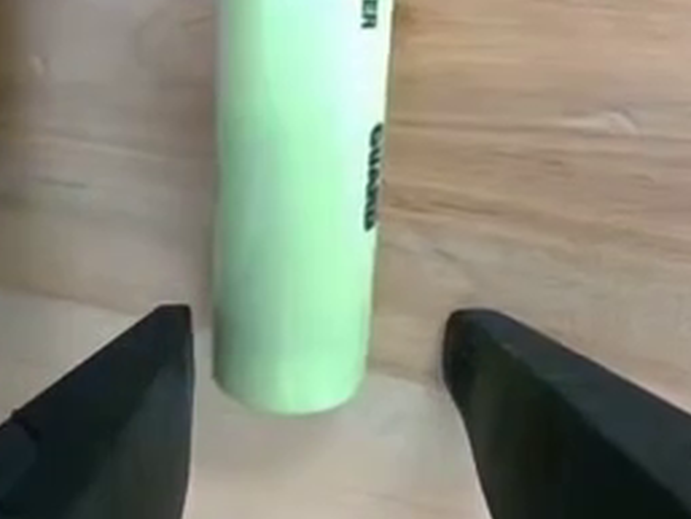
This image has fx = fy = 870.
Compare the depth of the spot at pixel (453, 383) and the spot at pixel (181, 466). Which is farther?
spot at pixel (453, 383)
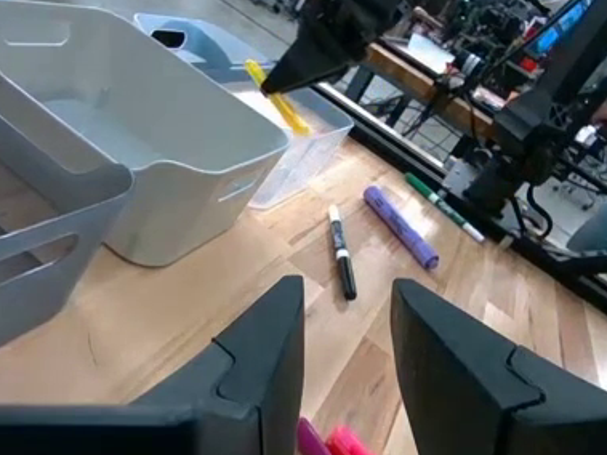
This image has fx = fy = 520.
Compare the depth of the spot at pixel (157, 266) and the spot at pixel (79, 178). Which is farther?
spot at pixel (157, 266)
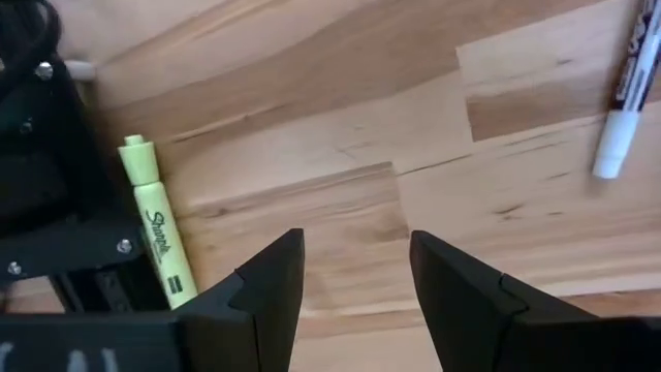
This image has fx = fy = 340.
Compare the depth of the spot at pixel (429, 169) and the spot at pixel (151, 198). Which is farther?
spot at pixel (151, 198)
